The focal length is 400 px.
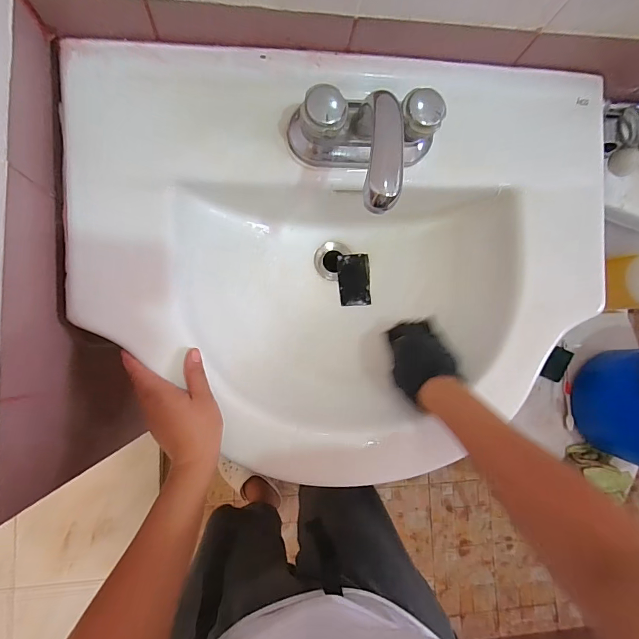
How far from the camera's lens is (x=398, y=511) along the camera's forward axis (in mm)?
1201

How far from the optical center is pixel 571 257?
514 mm

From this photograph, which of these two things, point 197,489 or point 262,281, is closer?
point 197,489

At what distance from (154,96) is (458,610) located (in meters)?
1.510

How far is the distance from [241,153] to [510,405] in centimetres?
44.4

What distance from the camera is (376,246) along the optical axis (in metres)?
0.609

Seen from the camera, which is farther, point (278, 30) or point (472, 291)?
point (472, 291)

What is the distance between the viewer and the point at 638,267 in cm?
70.0

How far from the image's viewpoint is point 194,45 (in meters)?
0.431

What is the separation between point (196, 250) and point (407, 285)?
302 mm

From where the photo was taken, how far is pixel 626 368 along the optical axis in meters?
0.715

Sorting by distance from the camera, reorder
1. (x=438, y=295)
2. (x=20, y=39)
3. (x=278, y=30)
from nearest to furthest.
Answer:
(x=20, y=39) < (x=278, y=30) < (x=438, y=295)

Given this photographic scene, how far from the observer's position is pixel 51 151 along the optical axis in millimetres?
407

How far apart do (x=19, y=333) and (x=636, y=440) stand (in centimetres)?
87.7

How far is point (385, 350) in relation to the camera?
1.859 ft

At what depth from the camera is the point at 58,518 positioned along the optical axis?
1.035m

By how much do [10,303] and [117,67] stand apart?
262 millimetres

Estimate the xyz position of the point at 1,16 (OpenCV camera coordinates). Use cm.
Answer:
(-27.0, -25.7, 33.8)

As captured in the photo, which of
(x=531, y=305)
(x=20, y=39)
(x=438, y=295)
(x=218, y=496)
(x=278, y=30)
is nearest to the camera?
(x=20, y=39)

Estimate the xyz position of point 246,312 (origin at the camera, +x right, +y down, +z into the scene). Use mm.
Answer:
(-97, -9, 532)

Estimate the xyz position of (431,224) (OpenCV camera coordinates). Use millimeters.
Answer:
(159, -136, 567)

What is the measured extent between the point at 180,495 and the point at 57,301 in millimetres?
238
